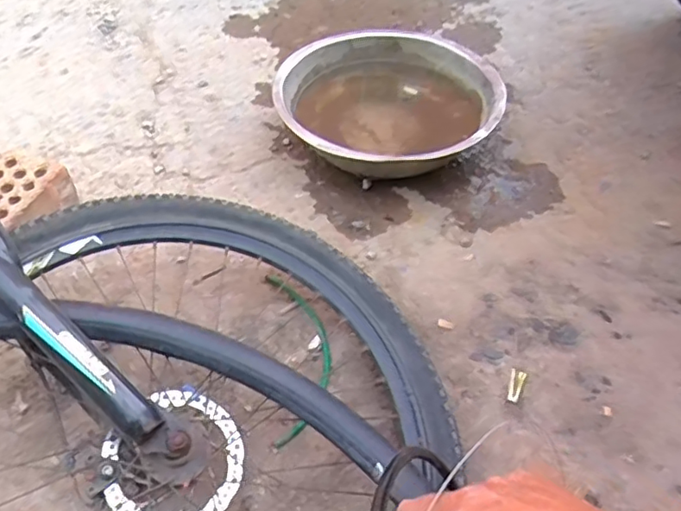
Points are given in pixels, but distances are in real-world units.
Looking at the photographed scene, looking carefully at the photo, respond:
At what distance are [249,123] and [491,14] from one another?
644mm

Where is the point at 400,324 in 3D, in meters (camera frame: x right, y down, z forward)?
(0.074, 0.087, 0.738)

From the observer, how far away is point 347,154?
2.964 ft

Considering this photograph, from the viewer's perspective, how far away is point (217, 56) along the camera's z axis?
1237 millimetres

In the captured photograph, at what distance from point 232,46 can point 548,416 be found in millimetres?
975

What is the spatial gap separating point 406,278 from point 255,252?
0.243 metres

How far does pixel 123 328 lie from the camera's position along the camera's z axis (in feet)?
2.011

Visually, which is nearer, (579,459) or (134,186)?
(579,459)

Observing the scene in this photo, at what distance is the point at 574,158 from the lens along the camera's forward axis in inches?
40.99

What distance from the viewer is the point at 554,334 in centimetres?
82.1

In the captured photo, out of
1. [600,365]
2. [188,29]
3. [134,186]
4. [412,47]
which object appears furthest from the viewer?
[188,29]

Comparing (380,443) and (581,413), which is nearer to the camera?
(380,443)

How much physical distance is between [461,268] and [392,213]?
0.472 ft

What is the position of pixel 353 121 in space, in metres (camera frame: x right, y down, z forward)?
(0.023, -0.242, 1.053)

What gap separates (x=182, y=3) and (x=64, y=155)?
0.545 m

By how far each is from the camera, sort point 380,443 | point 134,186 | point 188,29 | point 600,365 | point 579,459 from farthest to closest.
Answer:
point 188,29, point 134,186, point 600,365, point 579,459, point 380,443

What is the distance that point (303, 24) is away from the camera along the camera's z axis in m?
1.317

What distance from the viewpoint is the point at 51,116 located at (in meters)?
1.117

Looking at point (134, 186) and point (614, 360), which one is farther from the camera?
point (134, 186)

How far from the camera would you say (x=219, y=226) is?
750 mm

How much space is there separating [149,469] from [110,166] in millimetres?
630

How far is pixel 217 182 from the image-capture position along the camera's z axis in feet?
3.312

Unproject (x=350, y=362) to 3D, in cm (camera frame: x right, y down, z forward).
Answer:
(1.3, 14.4, 78.7)
